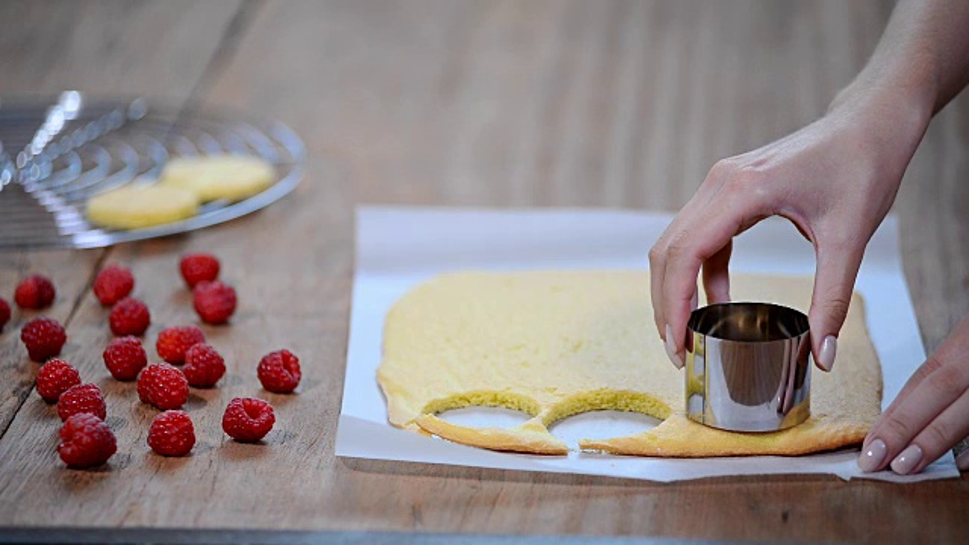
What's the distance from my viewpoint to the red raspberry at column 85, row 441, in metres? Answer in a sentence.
Seen from the camera, the red raspberry at column 85, row 441 lies at a depth of 0.860 m.
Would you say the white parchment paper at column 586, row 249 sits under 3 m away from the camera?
Yep
